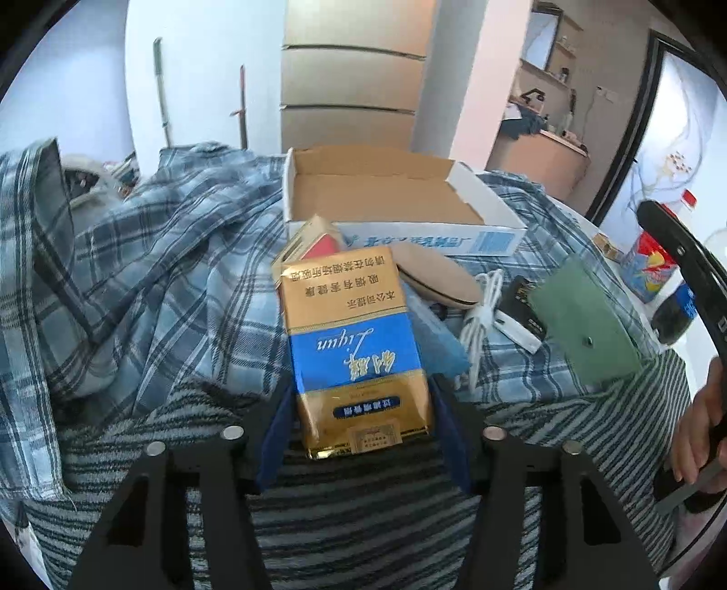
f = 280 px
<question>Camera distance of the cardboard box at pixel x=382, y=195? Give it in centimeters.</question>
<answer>approximately 32.5 cm</answer>
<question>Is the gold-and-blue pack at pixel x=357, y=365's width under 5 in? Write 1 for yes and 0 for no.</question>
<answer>1</answer>
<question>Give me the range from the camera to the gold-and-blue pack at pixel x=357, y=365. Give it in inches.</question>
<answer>approximately 4.2 in</answer>
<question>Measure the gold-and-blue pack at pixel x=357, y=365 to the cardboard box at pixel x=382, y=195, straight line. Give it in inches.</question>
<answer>approximately 10.6 in</answer>
